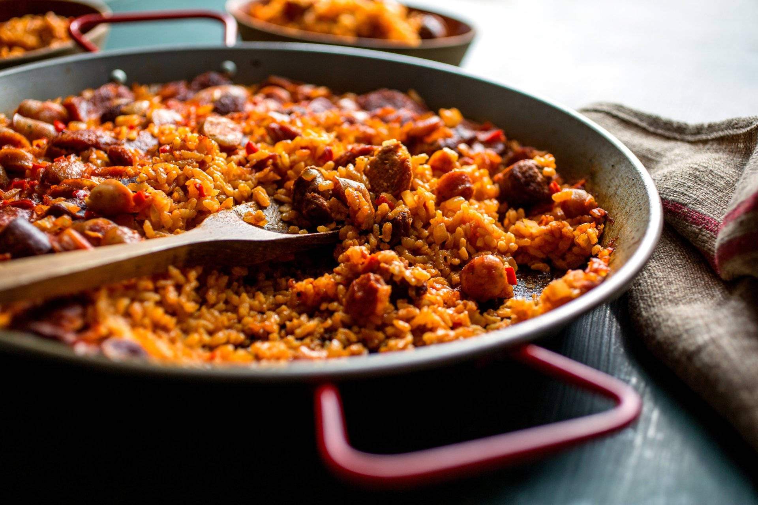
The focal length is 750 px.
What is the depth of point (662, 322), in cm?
37.0
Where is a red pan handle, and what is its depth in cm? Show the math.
Pixel: (481, 446)
Edges: (324, 459), (640, 401)
Size in the image = √((640 − 324)² + (459 − 401)²) = 321 px
Actual size ≈ 12.0 cm
Depth = focal length × actual size / size in the image = 750 × 12.0 / 321 = 28.0 cm
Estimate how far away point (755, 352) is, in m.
0.34
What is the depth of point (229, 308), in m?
0.38
